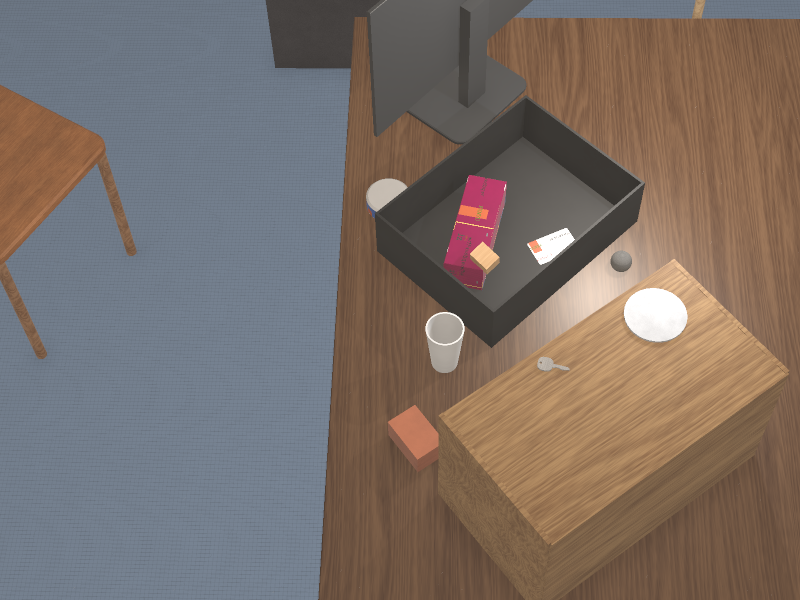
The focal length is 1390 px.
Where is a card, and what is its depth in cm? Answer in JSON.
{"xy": [550, 245], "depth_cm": 261.8}
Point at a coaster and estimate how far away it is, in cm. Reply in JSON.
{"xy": [655, 315], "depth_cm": 219.9}
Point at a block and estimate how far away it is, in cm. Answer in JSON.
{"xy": [484, 258], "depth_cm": 249.1}
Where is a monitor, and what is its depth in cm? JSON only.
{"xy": [430, 54], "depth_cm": 260.1}
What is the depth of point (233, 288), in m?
3.715
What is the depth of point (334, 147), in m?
3.969
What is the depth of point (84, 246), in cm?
380.0
